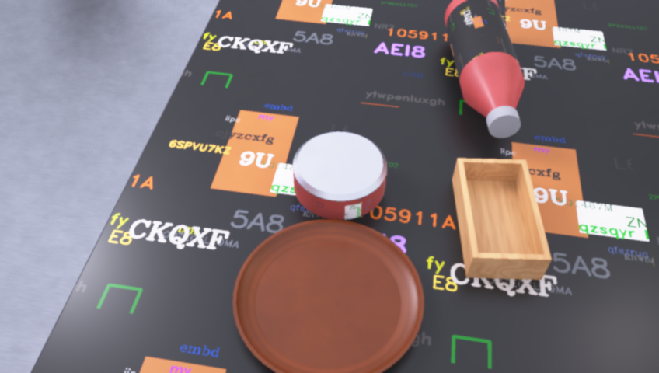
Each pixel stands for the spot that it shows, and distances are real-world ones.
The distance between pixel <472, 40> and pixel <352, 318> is 32.7 cm.
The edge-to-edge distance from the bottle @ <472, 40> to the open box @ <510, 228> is 4.1 cm.
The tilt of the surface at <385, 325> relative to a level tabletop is 0 deg.
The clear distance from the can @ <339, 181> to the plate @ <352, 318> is 0.5 cm.
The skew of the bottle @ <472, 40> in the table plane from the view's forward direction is 2 deg.
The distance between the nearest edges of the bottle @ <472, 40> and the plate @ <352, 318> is 15.7 cm.
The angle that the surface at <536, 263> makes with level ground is 88 deg.
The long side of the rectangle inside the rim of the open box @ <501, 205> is 10.0 cm.
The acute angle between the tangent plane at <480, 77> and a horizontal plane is 48 deg.
